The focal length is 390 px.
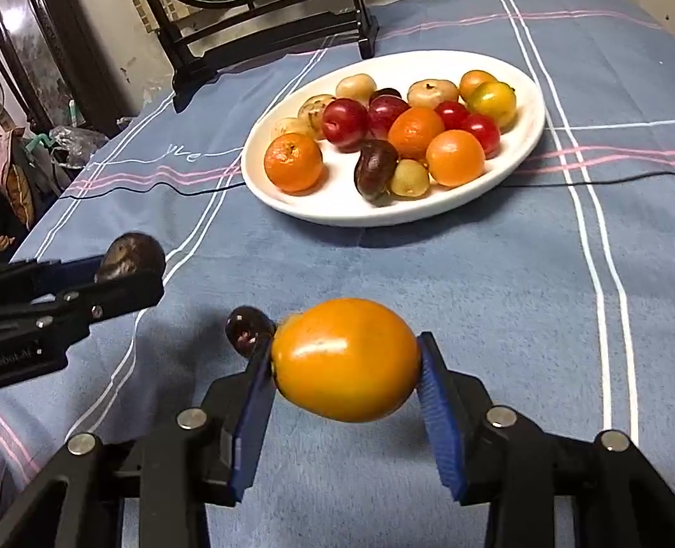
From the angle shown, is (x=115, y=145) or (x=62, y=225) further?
(x=115, y=145)

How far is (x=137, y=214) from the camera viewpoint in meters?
0.374

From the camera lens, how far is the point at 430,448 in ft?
0.529

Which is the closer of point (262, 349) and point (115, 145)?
point (262, 349)

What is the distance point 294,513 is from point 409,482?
0.055m

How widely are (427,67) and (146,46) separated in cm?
149.1

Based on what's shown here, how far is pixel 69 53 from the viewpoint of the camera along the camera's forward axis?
115.4cm

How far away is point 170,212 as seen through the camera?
1.174ft

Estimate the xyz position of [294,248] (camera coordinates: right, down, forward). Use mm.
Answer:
(-30, -18, 277)

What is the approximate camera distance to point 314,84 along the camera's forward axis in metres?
0.380

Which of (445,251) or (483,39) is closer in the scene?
(445,251)

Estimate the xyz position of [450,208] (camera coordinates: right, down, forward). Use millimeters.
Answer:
(68, -39, 225)

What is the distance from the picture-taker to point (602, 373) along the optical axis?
148 millimetres

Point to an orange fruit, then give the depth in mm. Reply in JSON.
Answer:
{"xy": [345, 356], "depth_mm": 101}

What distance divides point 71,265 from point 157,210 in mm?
182

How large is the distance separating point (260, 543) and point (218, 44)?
58.85 inches

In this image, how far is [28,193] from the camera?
1.537 m

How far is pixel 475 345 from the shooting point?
0.184 metres

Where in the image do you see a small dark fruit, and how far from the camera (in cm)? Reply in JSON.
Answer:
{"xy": [246, 326], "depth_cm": 21.5}
